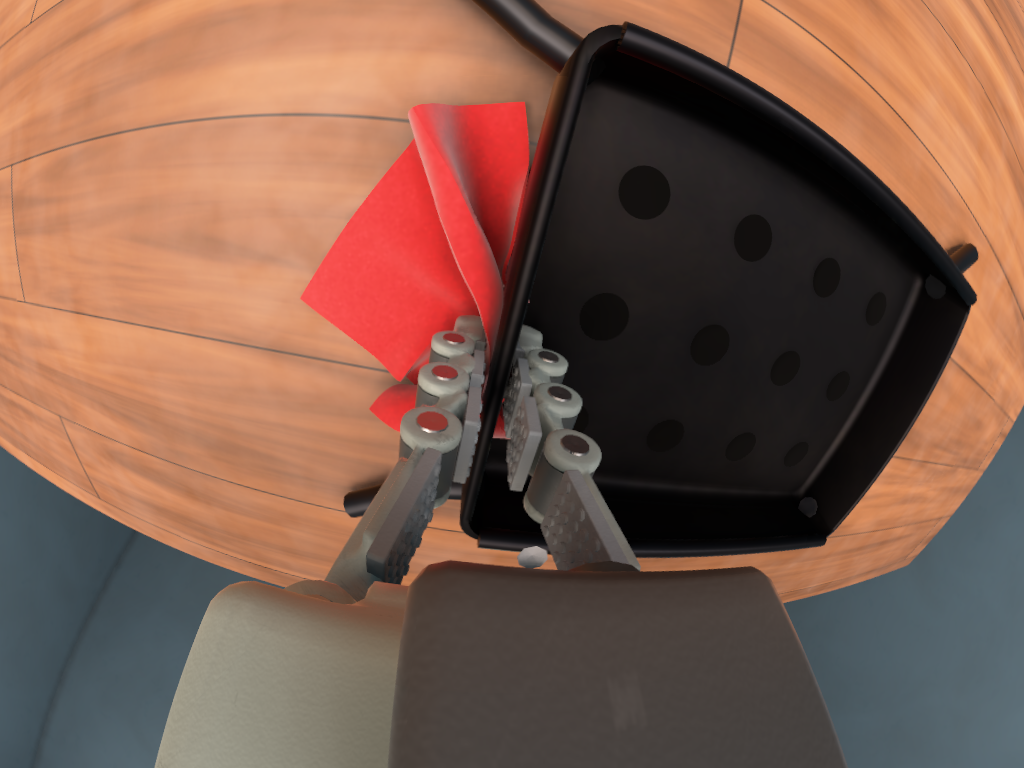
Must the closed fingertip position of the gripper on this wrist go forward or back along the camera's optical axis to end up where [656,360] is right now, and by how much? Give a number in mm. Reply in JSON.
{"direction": "forward", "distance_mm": 25}

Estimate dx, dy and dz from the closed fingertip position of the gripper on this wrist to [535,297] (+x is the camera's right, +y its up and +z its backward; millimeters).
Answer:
(16, 28, -8)

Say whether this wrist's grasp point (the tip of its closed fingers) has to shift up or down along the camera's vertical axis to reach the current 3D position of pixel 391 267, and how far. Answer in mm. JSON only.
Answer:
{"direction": "up", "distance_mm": 40}

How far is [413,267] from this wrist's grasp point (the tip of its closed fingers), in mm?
51

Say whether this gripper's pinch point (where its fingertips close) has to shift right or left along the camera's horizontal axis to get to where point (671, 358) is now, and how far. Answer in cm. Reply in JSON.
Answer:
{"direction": "right", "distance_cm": 8.2}

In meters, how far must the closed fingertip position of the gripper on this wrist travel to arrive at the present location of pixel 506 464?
0.073

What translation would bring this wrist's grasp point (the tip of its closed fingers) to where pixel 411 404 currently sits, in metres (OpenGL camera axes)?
(-0.036, -0.016, -0.013)

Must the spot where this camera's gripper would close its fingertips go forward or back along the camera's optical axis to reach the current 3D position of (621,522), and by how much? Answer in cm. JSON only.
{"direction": "forward", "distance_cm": 4.2}

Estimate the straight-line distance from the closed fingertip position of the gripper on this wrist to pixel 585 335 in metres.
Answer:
0.044

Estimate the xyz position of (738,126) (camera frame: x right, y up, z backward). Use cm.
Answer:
(8.6, 9.8, -11.0)

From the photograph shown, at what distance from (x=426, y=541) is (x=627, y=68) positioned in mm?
273

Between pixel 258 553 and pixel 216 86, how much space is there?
0.323 m

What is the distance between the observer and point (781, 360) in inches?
6.93

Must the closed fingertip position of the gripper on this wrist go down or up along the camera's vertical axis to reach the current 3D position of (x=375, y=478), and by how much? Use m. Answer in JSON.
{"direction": "down", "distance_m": 0.062}

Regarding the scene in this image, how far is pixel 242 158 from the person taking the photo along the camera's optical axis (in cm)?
12.0

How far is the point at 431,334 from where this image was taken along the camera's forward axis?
0.162m

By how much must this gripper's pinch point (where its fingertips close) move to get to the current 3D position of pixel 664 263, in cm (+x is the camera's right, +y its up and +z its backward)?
(7.0, 4.3, -0.1)

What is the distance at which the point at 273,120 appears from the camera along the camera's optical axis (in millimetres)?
114

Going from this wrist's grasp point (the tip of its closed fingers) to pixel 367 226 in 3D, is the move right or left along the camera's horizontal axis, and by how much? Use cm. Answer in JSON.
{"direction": "left", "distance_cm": 5.1}

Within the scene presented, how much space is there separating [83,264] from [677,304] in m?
0.337
